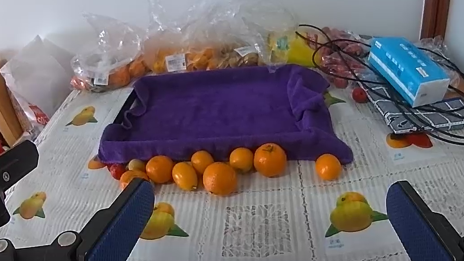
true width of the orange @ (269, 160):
4.2 cm
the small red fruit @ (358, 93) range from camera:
47.7 cm
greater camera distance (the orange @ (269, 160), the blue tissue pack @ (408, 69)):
the blue tissue pack
